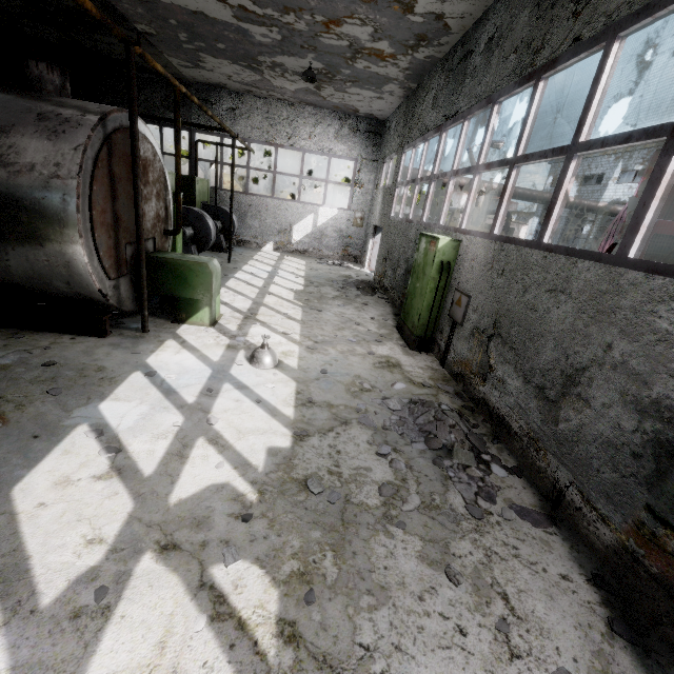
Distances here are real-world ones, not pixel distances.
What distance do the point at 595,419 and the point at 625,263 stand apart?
5.18ft

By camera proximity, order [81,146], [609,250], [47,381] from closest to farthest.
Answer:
[47,381], [81,146], [609,250]

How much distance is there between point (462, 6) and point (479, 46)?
857 mm

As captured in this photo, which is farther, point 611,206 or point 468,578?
point 611,206

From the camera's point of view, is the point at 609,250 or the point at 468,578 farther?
the point at 609,250

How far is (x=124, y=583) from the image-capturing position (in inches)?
95.7

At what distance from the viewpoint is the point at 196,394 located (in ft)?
15.6

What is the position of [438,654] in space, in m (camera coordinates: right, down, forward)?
(0.70, 2.19, 2.32)

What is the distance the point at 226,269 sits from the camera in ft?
40.7

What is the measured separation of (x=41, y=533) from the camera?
2.67m

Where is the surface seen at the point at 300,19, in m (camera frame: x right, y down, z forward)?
(-0.91, -7.93, 8.42)

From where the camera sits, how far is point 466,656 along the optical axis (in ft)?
7.66

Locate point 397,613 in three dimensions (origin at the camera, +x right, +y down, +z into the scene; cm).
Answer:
(45, 207, 252)

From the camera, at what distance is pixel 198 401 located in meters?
4.59

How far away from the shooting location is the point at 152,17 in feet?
31.5

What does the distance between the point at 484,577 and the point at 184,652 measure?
2.35 metres

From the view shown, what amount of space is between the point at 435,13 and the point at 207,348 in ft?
28.1

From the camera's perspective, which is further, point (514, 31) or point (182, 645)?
point (514, 31)

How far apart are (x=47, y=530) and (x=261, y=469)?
178cm

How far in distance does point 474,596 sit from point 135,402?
14.0 ft

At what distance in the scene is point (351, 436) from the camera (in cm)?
439

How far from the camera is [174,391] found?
4.74m

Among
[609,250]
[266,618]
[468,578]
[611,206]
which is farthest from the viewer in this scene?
[611,206]
